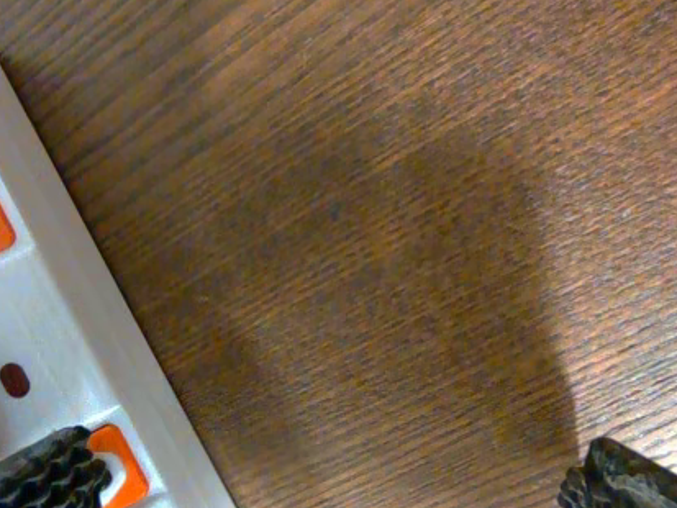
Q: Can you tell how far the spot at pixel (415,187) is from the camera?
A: 4.2 in.
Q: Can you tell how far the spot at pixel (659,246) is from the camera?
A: 3.8 in.
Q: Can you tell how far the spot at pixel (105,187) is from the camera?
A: 4.8 in.
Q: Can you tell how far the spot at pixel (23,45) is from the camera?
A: 4.9 in.
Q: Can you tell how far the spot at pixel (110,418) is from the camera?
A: 3.9 in.
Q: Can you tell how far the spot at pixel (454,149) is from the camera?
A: 4.1 in.
